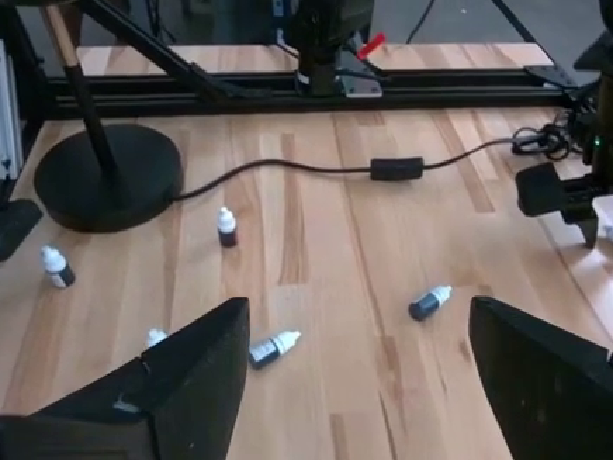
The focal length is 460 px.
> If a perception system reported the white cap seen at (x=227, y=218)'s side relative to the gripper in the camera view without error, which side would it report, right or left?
left
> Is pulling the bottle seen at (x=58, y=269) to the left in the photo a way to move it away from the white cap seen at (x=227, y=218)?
yes
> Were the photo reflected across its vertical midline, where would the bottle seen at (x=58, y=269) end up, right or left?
right
